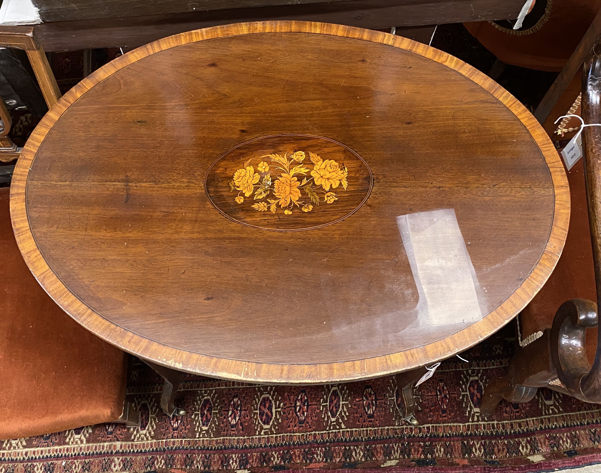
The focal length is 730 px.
How long does the oval tabletop near (x=288, y=202) measure from end to end? Say it as you would aloud. Answer: eighty-seven centimetres
